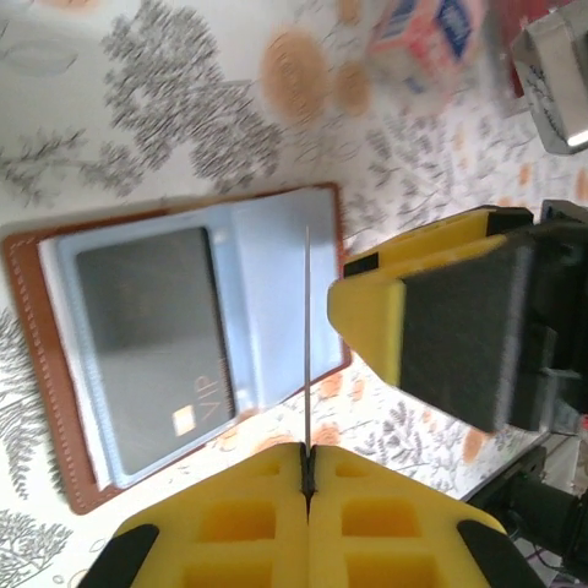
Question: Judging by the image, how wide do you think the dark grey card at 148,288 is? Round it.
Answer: 2 inches.

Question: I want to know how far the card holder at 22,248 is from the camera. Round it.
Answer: 6 inches.

